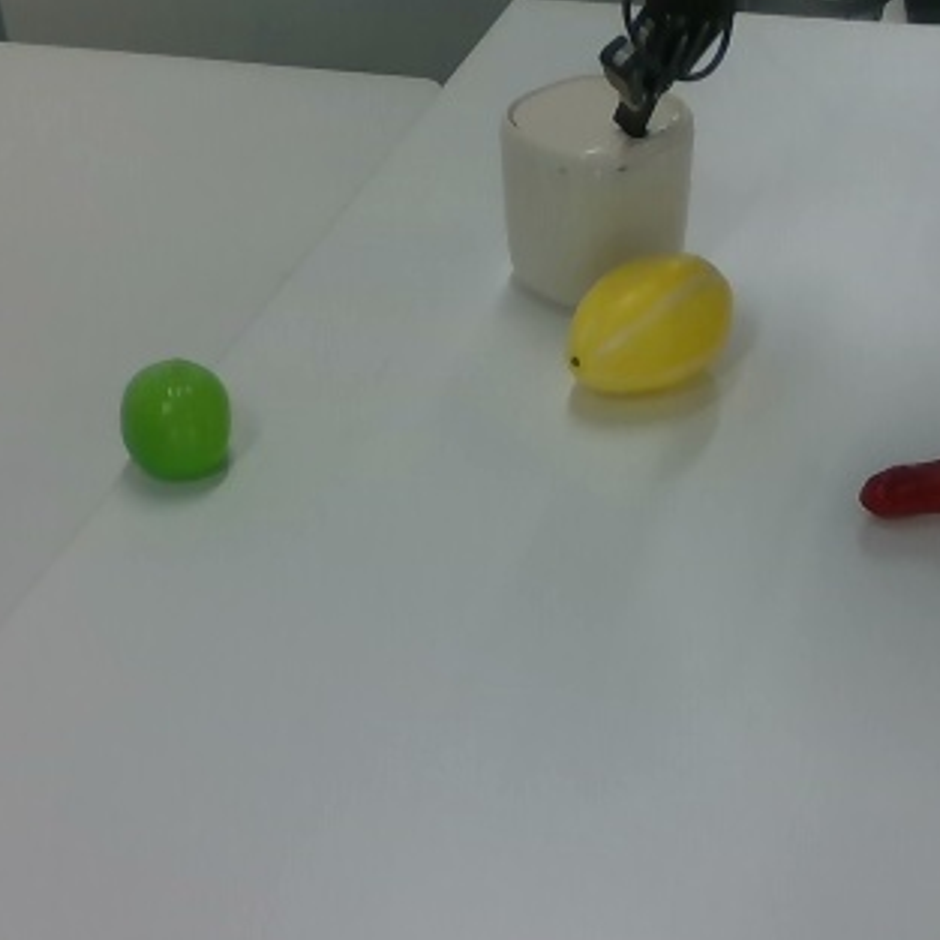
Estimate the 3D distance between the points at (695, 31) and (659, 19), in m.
0.051
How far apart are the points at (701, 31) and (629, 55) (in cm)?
6.3
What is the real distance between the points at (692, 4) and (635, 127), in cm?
13.9
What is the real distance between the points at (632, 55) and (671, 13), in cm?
3.9
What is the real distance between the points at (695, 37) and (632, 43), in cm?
5.8
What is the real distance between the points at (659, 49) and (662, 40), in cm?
1.0
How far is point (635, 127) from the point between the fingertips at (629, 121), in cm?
1.2
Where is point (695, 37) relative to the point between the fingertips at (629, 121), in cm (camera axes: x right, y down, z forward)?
3.7, -4.3, -7.3
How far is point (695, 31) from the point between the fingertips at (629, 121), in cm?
9.6
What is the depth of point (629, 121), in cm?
132.3
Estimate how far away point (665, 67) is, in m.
1.270
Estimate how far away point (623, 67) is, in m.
1.236
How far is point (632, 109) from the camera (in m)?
1.315
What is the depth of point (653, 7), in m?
1.223
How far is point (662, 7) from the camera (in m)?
1.218
